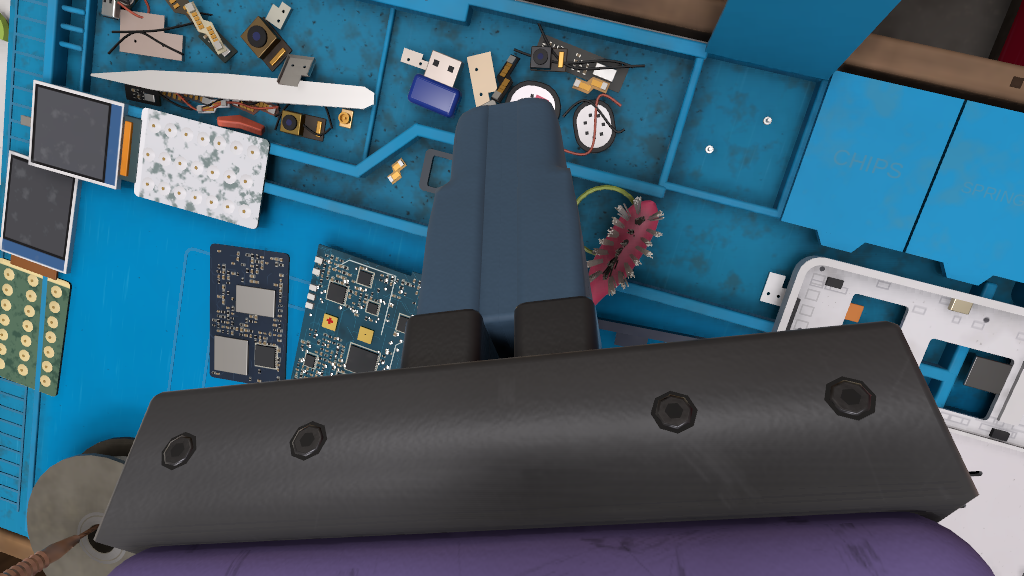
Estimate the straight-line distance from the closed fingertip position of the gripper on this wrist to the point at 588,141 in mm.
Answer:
88

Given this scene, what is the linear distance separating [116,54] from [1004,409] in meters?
0.361

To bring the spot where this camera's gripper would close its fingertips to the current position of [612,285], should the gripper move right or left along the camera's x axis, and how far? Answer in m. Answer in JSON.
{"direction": "right", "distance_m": 0.033}

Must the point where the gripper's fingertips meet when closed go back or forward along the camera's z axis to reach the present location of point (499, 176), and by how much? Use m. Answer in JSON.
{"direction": "back", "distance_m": 0.028}

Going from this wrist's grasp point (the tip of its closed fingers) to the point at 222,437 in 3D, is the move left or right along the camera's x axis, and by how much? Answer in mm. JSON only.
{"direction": "left", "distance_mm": 39}

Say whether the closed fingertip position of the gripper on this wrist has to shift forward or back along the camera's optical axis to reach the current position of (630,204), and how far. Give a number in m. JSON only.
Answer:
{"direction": "forward", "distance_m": 0.084}

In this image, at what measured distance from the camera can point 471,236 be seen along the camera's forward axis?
0.092 meters

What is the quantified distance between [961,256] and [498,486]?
0.661 feet

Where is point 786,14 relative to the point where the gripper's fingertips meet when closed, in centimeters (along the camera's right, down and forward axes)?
(7.7, -5.3, 3.6)

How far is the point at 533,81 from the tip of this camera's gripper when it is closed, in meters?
0.093

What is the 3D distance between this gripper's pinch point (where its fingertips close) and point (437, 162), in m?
0.100

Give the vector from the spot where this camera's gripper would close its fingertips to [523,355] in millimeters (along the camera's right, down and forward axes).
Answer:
(-1, 35, -52)

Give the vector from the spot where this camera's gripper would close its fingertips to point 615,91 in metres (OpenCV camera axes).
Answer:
(0.035, -0.045, 0.077)

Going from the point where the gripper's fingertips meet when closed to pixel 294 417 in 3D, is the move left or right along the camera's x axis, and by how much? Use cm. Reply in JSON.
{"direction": "left", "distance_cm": 2.9}

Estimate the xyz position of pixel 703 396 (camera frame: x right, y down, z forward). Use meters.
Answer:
(0.021, 0.012, 0.062)

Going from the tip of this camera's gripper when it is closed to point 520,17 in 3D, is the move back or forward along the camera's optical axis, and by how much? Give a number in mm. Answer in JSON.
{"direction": "forward", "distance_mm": 73}

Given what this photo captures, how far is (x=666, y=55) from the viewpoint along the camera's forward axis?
20.2cm

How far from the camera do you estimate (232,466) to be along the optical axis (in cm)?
6.9

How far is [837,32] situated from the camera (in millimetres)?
166

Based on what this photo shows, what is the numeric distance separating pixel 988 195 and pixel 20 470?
0.427m
